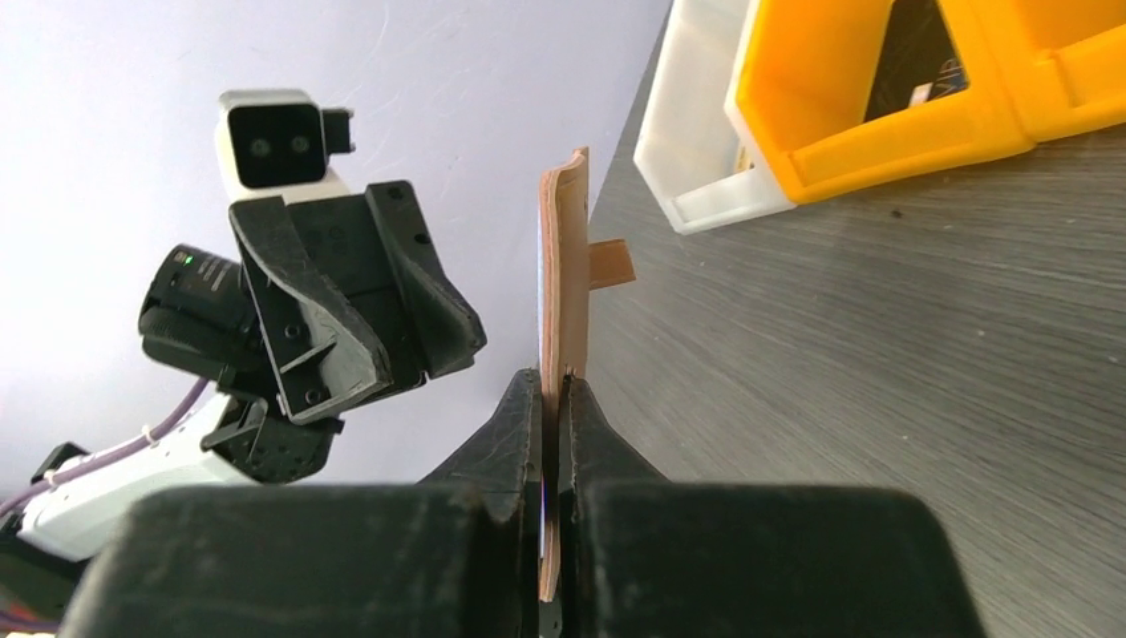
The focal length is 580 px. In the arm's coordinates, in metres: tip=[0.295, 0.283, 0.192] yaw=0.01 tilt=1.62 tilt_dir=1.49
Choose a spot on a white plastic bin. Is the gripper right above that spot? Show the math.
White plastic bin: at (709, 196)
Where the gripper would land: (997, 525)
Offset right in the image ≈ -0.035 m
Offset up in the image ≈ 0.226 m
Image right, in the arm's axes = (cos(yaw), sin(yaw)) = (cos(0.01), sin(0.01)) = (1.000, 0.010)
Image up, in the arm's axes = (-sin(yaw), cos(yaw)) = (-0.010, 1.000)
Move = offset right × image right + offset up × image up = -0.035 × (1.000, 0.010) + 0.226 × (-0.010, 1.000) = (-0.037, 0.226) m
Goal = tip + move = (0.295, 0.283) + (-0.037, 0.226) = (0.258, 0.509) m
Length of the move = √((-0.037)² + 0.226²) = 0.229 m
Lined up (within 0.02 m)? 0.229 ≥ 0.02, so no
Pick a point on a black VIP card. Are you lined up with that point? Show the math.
Black VIP card: at (920, 73)
Where the gripper would land: (997, 525)
Offset right in the image ≈ 0.085 m, after correcting for the viewing angle (in raw pixels, the point is left of the landing spot)
Offset up in the image ≈ 0.191 m
Image right, in the arm's axes = (cos(yaw), sin(yaw)) = (cos(0.01), sin(0.01)) = (1.000, 0.010)
Image up, in the arm's axes = (-sin(yaw), cos(yaw)) = (-0.010, 1.000)
Move = offset right × image right + offset up × image up = 0.085 × (1.000, 0.010) + 0.191 × (-0.010, 1.000) = (0.083, 0.192) m
Goal = tip + move = (0.295, 0.283) + (0.083, 0.192) = (0.378, 0.475) m
Length of the move = √(0.083² + 0.192²) = 0.209 m
Lined up (within 0.02 m)? 0.209 ≥ 0.02, so no
